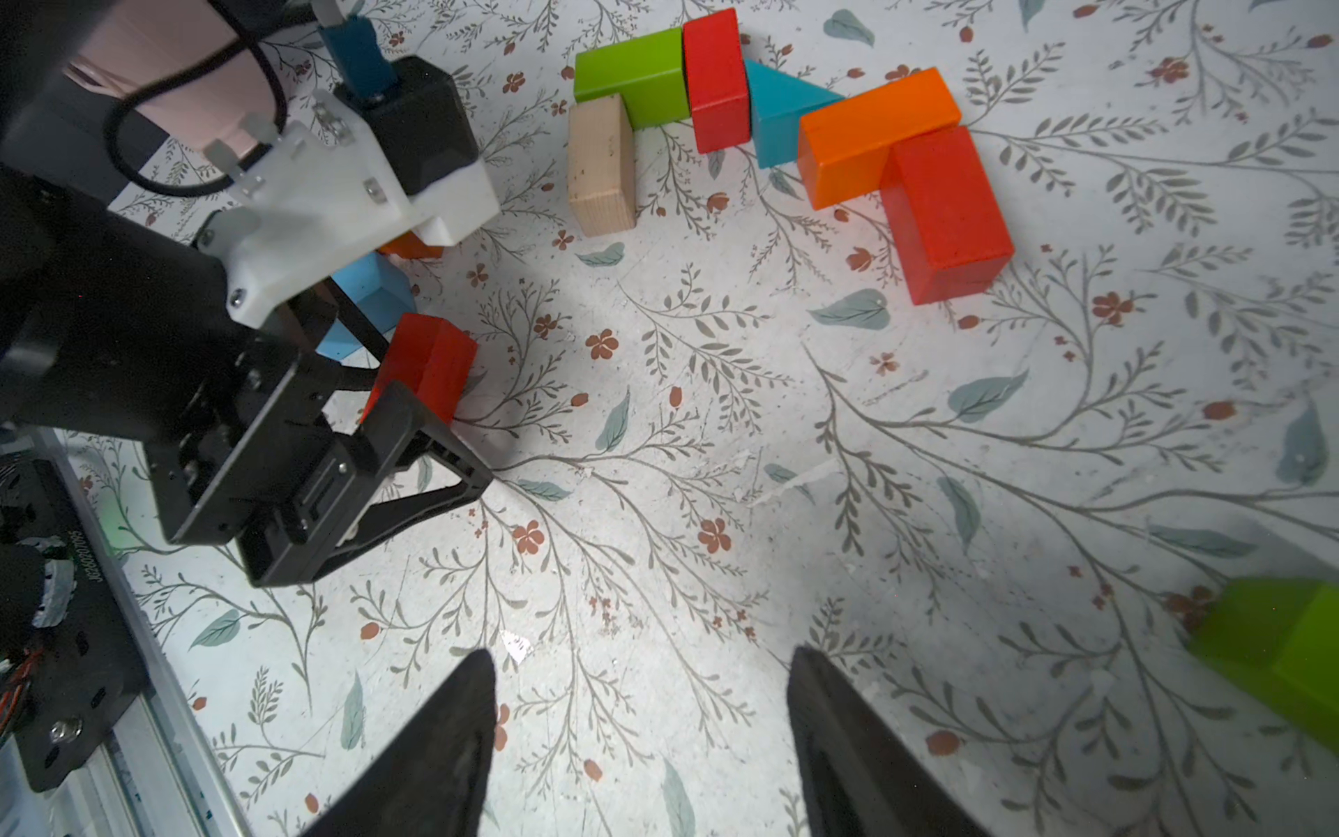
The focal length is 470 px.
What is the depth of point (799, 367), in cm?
21.4
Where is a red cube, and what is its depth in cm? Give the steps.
Pixel: (950, 234)
Edge pixels: (921, 134), (968, 294)
Apparent span = sqrt((968 - 921)^2 + (294 - 134)^2) = 167 px
Actual span ≈ 6.6 cm
Distance from the camera = focal length * actual span / apparent span = 470 * 6.6 / 167 = 18.6 cm
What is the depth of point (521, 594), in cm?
21.6
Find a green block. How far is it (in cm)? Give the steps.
Pixel: (634, 68)
Edge pixels: (575, 97), (683, 73)
Apparent span = sqrt((683 - 575)^2 + (97 - 73)^2) = 111 px
Actual span ≈ 5.9 cm
Distance from the camera = focal length * actual span / apparent span = 470 * 5.9 / 111 = 25.0 cm
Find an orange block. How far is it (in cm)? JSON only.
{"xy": [848, 134], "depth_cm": 20.7}
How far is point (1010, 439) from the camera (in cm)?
18.5
